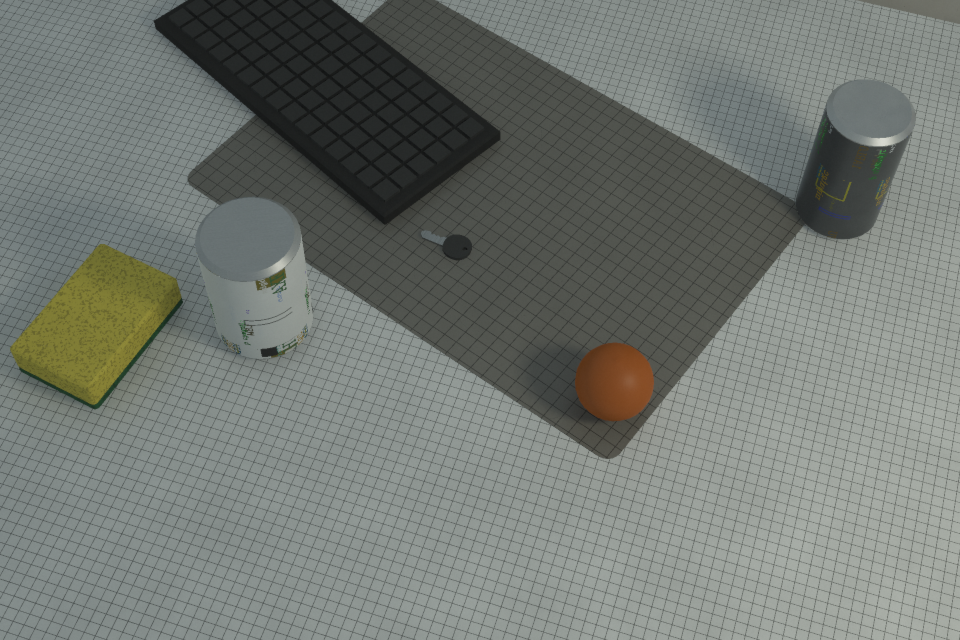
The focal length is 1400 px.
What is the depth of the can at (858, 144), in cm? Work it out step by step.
True size ≈ 13.1 cm
Edges: (822, 235), (883, 83)
Apparent size = √((883 − 822)² + (235 − 83)²) = 164 px
Depth = focal length × true size / apparent size = 1400 × 13.1 / 164 = 111.8 cm
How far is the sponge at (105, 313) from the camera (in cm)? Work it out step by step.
True size ≈ 11.5 cm
Edges: (48, 385), (145, 264)
Apparent size = √((145 − 48)² + (385 − 264)²) = 155 px
Depth = focal length × true size / apparent size = 1400 × 11.5 / 155 = 103.9 cm
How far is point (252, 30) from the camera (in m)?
1.22
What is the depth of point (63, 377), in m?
1.01
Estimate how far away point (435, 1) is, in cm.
126.6
